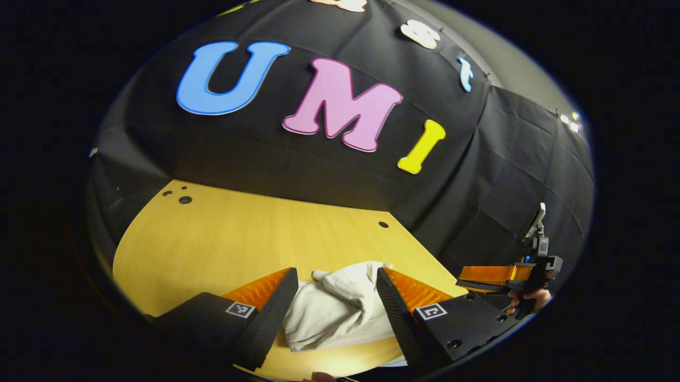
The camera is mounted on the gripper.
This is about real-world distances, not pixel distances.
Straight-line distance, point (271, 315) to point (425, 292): 0.099 m.
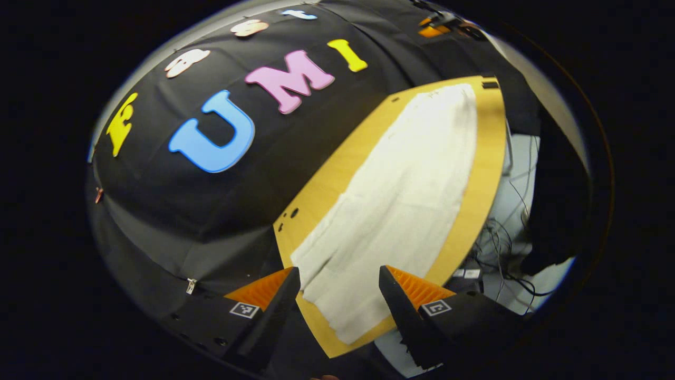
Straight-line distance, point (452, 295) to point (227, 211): 0.678 m.
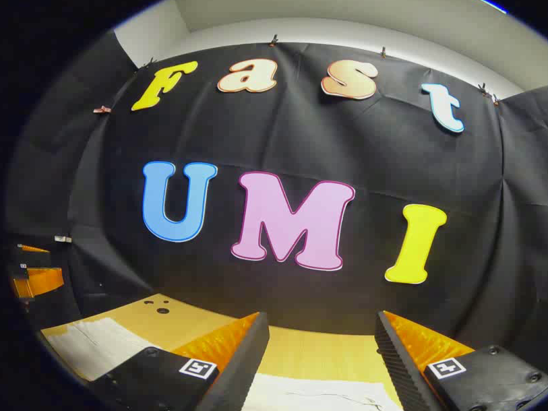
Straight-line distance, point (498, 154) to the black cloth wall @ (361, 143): 0.732 m.
